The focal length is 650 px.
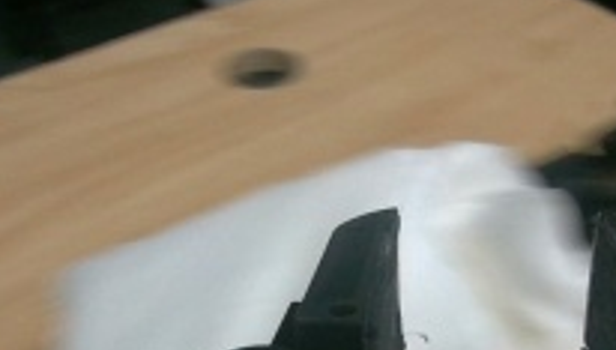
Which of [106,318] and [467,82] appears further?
[467,82]

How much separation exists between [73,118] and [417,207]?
21.6 cm

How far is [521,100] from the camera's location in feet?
1.334

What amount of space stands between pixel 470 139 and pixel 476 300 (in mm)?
133

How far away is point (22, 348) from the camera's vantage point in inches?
11.52

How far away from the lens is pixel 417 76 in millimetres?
432

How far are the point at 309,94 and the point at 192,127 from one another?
0.073m

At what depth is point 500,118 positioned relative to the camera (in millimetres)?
394

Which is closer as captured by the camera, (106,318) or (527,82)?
(106,318)

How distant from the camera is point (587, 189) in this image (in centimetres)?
19.3

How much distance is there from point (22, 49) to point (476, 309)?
1616 millimetres

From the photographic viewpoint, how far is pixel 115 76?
0.447m

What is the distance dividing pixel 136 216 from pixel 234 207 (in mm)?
50

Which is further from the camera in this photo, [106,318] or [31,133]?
[31,133]

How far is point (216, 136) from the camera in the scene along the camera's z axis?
1.299 ft

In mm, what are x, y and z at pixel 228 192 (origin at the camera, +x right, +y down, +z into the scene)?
(-40, 10, 358)

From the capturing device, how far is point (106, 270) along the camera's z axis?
1.036ft

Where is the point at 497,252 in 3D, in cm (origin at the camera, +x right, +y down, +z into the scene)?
(8.7, 3.5, 28.9)

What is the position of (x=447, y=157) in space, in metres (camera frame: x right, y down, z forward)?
(0.075, -0.010, 0.344)

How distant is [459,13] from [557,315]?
0.963 ft

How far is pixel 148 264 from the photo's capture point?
314 millimetres
